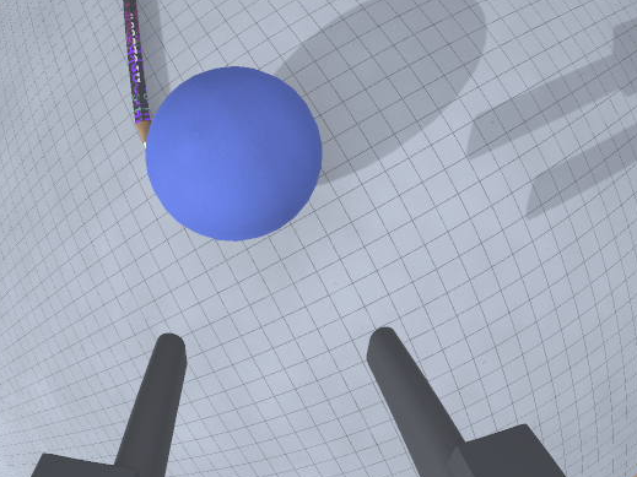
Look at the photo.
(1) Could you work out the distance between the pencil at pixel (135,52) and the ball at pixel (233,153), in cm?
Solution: About 11.5 cm.
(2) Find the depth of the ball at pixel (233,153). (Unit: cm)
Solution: About 9.1 cm.
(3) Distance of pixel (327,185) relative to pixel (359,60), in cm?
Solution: About 5.8 cm.
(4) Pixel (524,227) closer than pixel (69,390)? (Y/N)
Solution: Y.
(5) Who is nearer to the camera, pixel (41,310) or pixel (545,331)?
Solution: Pixel (545,331).
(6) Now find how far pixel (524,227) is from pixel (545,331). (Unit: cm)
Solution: About 5.0 cm.
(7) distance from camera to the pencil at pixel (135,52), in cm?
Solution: About 14.7 cm.
